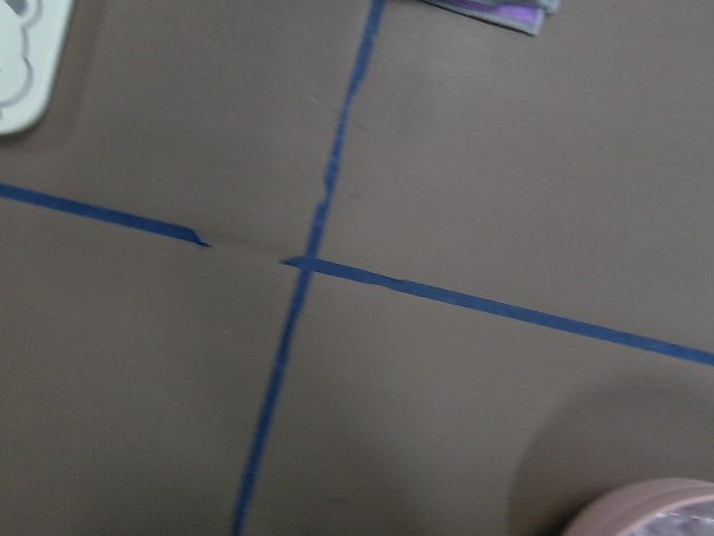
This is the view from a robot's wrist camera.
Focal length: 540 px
> what depth is the spot at x=540, y=489 at
Answer in millimetres. Just the number.
429
> For this image, determine the depth of the spot at x=543, y=167. Answer in millimetres. Just the number.
411
> Judge whether the spot at x=46, y=174 lies more than 310 millimetres away from the camera. (yes/no)
yes
> Work out how far the spot at x=369, y=26 is from the camera's viewpoint. Answer in millimetres. Just the number.
396
> I want to know how far the spot at x=543, y=167 is from the spot at x=369, y=26. Answer in millimetres. Just the number.
167
> Has the spot at x=179, y=288 got more than 800 millimetres of space between it and the camera? (yes/no)
no
> How far does the spot at x=678, y=290 lie from the point of view of this shot? Answer in millimetres. Just the number.
424
> camera to the spot at x=133, y=235 distance pls
Answer in millimetres. Just the number.
397
